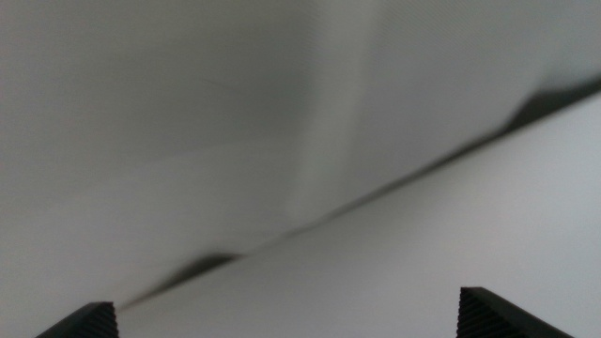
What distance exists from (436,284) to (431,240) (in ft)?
0.117

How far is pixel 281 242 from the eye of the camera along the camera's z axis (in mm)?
363

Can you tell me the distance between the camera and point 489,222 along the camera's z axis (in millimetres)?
359

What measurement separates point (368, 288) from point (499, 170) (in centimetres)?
15.4

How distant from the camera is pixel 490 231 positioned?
357mm

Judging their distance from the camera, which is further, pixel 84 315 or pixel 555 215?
pixel 555 215

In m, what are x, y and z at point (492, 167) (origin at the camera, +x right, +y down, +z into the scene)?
(0.164, -0.003, 0.373)

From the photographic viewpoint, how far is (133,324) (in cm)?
35.3

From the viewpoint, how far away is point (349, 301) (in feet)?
1.139

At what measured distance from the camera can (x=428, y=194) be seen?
369 millimetres

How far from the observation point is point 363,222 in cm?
36.5

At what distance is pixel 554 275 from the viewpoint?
34.2cm

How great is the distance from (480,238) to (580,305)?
8.9 centimetres

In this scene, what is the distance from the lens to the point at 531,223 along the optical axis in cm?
35.6

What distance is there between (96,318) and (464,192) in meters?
0.328

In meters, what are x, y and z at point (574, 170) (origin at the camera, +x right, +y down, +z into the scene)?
(0.232, -0.001, 0.369)

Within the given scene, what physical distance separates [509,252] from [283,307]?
0.627ft

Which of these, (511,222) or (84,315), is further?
(511,222)

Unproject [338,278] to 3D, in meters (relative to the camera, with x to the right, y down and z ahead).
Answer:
(0.028, 0.089, 0.353)
